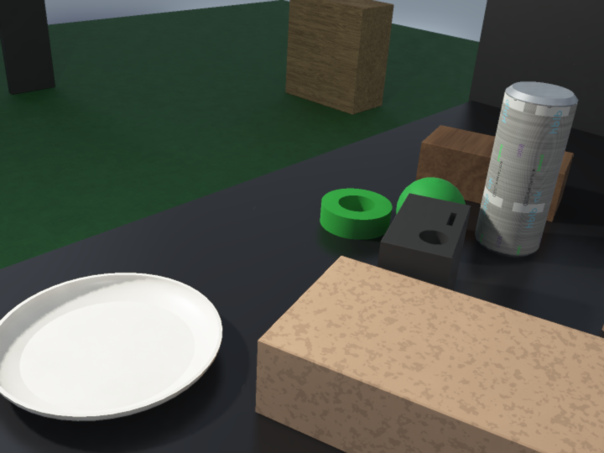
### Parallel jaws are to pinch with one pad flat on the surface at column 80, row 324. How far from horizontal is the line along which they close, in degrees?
90

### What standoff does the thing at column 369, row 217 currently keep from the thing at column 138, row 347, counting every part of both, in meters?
0.154

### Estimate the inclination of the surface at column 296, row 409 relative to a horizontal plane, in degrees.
90

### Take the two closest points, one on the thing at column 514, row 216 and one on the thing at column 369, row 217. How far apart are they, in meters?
0.073

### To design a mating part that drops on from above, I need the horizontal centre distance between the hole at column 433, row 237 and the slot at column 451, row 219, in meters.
0.032

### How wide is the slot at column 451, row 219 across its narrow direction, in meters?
0.004

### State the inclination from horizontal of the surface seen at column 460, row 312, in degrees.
0

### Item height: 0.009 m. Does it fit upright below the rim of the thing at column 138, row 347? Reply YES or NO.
YES

